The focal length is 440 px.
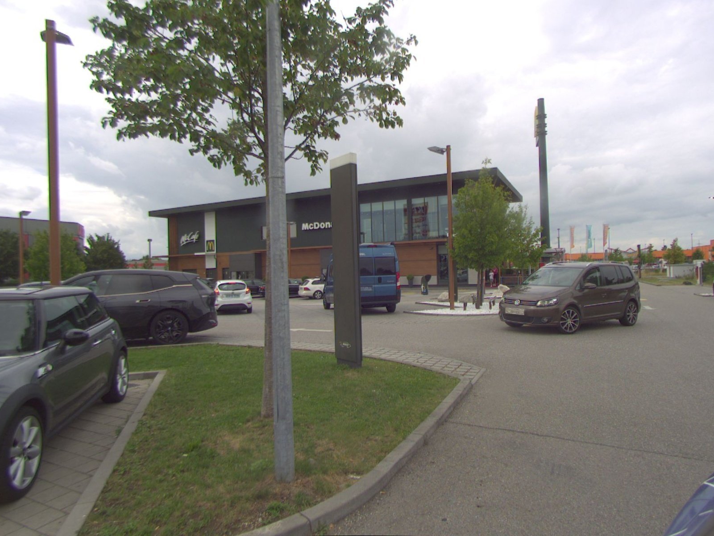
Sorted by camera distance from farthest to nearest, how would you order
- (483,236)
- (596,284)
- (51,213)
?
(483,236), (596,284), (51,213)

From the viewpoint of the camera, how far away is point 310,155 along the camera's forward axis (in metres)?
5.28

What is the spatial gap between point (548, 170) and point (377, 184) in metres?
22.1

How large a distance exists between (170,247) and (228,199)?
39.4ft

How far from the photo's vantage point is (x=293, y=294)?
3097 mm

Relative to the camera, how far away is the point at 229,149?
5309 millimetres

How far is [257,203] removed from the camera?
47088 mm

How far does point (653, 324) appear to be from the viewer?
37.4ft

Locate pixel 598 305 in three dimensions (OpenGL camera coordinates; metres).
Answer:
(5.88, -0.87, -10.73)

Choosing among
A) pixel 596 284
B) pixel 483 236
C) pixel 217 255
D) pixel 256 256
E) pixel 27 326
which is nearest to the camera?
pixel 27 326

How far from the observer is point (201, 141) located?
4107mm

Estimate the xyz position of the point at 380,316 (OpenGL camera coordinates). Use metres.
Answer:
(0.81, -1.58, -15.10)

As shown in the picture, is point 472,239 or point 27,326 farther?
point 472,239

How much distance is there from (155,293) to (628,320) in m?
11.7

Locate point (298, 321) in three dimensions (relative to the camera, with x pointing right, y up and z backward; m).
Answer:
(-1.86, -1.64, -14.27)

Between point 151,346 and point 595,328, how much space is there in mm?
10180

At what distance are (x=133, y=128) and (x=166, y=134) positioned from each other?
0.28 m

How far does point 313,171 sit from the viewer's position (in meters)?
5.49

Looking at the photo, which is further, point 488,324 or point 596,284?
point 488,324

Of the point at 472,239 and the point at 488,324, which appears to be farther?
the point at 472,239

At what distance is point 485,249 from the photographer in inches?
605

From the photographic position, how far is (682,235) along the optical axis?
61295 millimetres

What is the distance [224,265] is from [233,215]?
5.65 metres
